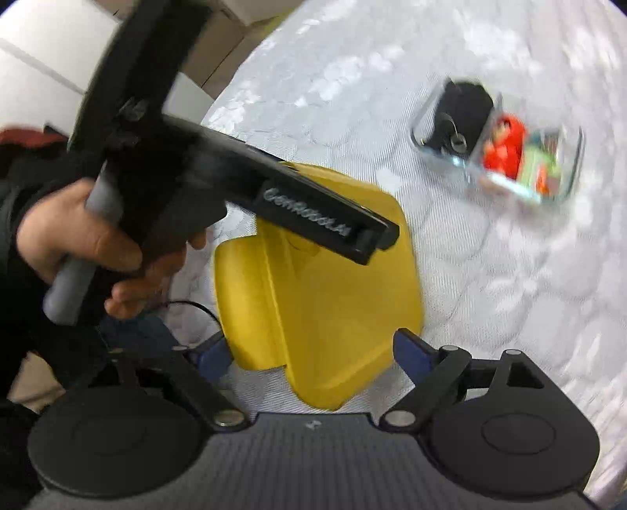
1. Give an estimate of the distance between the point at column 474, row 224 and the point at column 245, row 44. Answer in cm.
231.3
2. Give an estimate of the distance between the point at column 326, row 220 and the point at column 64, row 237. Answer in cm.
12.6
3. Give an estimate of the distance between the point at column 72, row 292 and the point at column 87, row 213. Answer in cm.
4.9
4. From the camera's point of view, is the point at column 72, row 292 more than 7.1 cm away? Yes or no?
yes
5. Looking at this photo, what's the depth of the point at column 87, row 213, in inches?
4.2
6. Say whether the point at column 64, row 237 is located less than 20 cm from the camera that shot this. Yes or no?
yes
